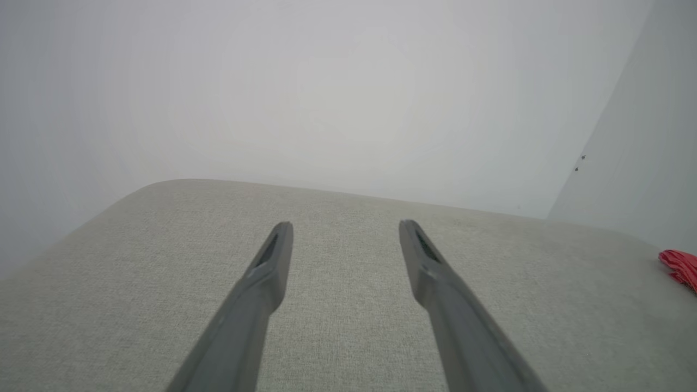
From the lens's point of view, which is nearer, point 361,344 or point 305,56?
point 361,344

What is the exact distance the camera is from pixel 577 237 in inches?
19.52

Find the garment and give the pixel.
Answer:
(680, 267)

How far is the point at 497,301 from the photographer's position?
30.6 centimetres

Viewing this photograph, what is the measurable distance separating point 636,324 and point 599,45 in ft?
2.098

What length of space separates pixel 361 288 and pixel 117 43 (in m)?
0.678

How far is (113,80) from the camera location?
0.564 m

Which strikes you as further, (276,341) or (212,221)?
(212,221)

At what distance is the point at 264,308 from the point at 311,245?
281 millimetres

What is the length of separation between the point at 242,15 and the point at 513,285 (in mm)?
659

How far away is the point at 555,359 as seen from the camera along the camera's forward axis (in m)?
0.253

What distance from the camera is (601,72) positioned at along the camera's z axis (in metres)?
0.645

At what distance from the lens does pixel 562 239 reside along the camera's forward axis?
0.473 metres

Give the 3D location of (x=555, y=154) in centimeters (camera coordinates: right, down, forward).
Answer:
(56.1, -8.9, 73.0)

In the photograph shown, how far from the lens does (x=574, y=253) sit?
0.433 m

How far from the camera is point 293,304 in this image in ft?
0.870

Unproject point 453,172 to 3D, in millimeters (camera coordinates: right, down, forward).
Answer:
(280, -39, 730)

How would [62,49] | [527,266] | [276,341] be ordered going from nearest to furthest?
[276,341] → [527,266] → [62,49]
